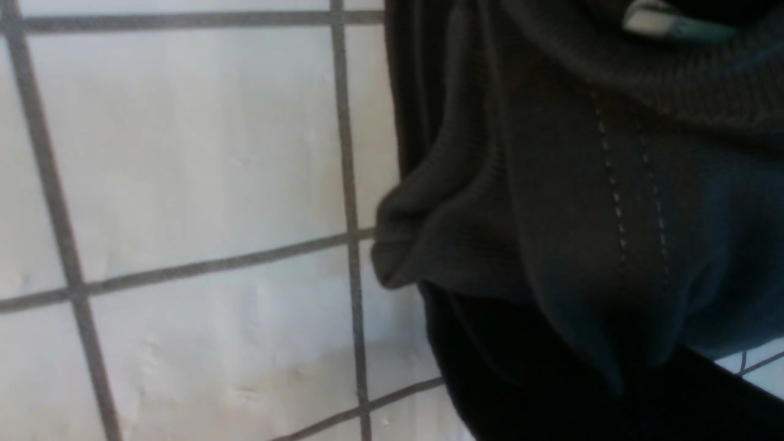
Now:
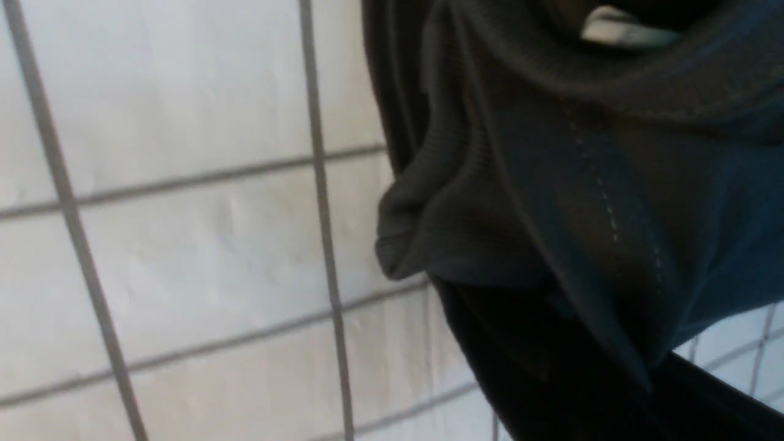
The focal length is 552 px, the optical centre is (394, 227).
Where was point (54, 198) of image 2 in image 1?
[62, 285]
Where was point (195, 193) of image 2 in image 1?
[219, 277]
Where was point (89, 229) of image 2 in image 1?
[98, 318]
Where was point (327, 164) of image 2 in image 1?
[361, 242]
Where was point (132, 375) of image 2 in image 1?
out of view
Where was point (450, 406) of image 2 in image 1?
out of view
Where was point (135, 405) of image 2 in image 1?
out of view
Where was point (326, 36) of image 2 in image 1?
[368, 109]
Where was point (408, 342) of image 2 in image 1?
[439, 435]
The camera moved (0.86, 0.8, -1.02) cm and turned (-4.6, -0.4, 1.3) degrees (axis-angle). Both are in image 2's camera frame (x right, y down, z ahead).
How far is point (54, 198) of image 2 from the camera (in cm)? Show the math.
In image 1: (62, 285)
Lens distortion: small
With the camera's turn undone = (62, 285) rotated by (4.6, 0.4, -1.3) degrees = (70, 248)
Disparity in y = 248 - 198 = 50 px
Pixels from centre = 248 - 227 = 21 px
Depth = (focal length * move down - pixels from centre * move ahead) / disparity = (552 * 0.8 - 21 * (-1.02)) / 50 = (441.6 - (-21.42)) / 50 = 463.02 / 50 = 9.3 cm
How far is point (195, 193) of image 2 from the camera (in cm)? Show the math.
In image 1: (219, 277)
Lens distortion: small
With the camera's turn undone = (219, 277) rotated by (4.6, 0.4, -1.3) degrees = (225, 236)
Disparity in y = 236 - 193 = 43 px
Pixels from centre = 236 - 227 = 9 px
Depth = (focal length * move down - pixels from centre * move ahead) / disparity = (552 * 0.8 - 9 * (-1.02)) / 43 = (441.6 - (-9.18)) / 43 = 450.78 / 43 = 10.5 cm
